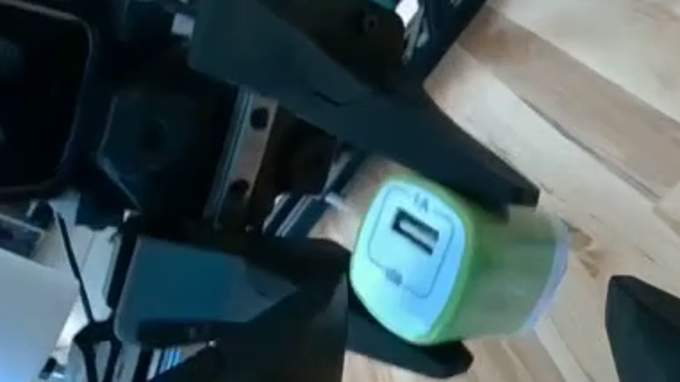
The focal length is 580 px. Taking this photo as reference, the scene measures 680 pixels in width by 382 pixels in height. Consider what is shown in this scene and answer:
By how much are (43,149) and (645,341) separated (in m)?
0.13

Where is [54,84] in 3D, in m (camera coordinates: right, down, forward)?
(-0.064, -0.024, 0.143)

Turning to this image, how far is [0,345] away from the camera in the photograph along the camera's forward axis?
1.489 ft

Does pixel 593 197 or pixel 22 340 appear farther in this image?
pixel 22 340

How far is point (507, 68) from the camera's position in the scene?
434 mm

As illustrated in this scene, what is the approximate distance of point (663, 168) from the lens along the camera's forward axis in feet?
0.90

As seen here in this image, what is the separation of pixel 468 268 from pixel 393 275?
1.6 centimetres

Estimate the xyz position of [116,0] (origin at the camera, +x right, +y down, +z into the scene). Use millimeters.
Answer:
(-52, -45, 147)

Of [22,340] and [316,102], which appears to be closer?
[316,102]

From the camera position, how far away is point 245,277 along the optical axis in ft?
0.44

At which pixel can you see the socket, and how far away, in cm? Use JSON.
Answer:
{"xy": [411, 243], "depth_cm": 10.8}

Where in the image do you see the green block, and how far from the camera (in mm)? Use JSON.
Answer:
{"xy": [452, 263], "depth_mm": 100}

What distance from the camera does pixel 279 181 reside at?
0.18 m

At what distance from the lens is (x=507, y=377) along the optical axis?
0.30 m

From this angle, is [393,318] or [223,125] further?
[223,125]

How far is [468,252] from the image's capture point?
0.325 ft

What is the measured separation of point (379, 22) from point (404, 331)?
0.09m

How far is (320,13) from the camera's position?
0.467 feet

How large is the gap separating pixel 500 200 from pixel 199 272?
0.07 meters
